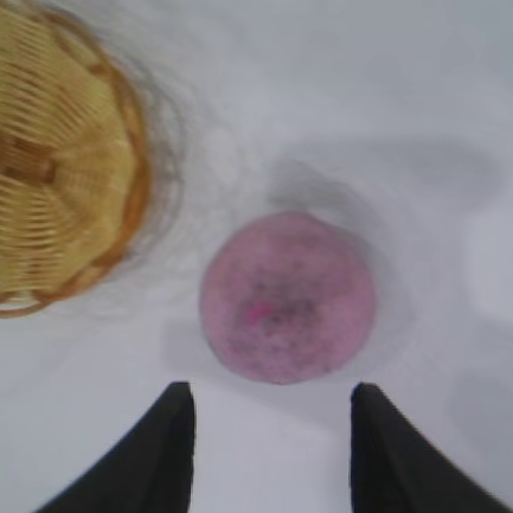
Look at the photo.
For the peach and the basket, which is farther from the camera? Reply in plain English. Answer: That's the basket.
How wide does the peach measure? In cm, please. Reply in plain English. Answer: 6.1 cm
